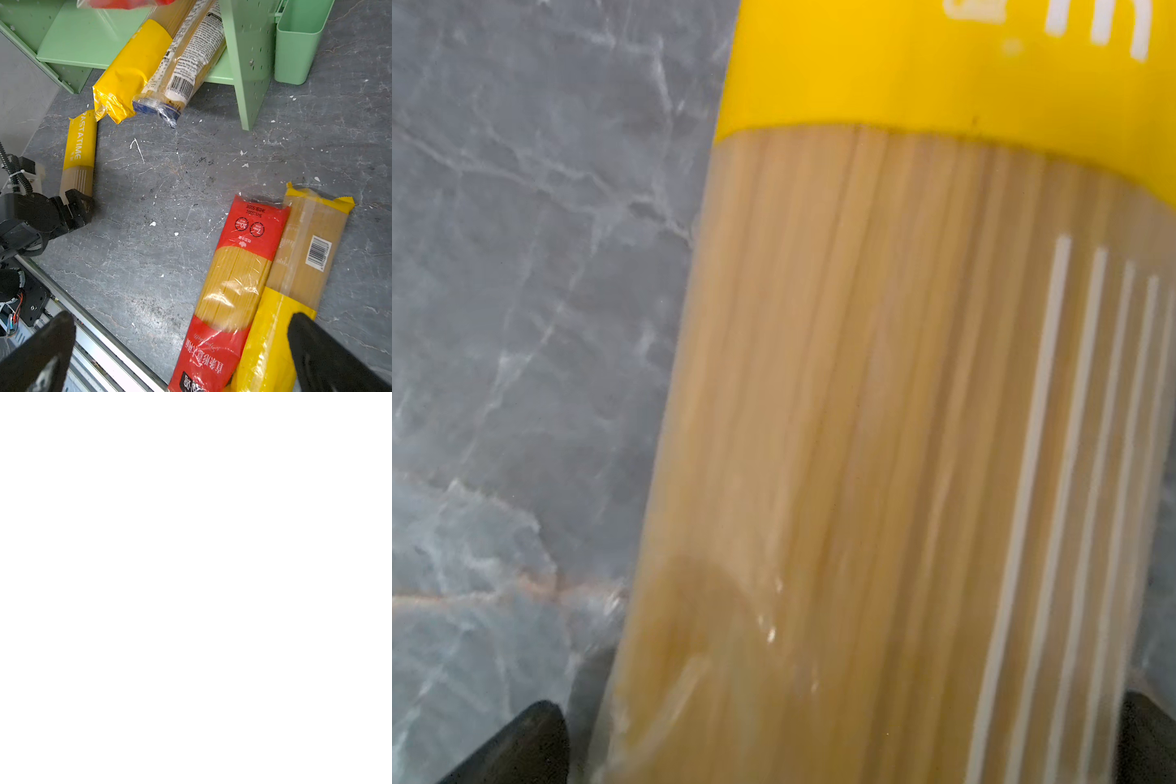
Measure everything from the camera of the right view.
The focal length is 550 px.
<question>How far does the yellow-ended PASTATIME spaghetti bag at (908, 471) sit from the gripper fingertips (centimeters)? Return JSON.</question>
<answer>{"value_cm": 5.2}</answer>
